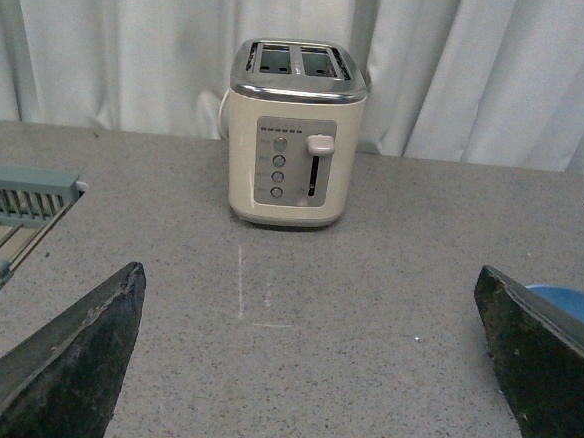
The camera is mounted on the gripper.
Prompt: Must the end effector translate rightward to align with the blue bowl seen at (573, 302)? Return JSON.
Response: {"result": true}

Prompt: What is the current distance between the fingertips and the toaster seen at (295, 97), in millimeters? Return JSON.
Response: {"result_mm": 333}

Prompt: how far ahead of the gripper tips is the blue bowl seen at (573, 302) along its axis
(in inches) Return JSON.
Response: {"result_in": 7.6}

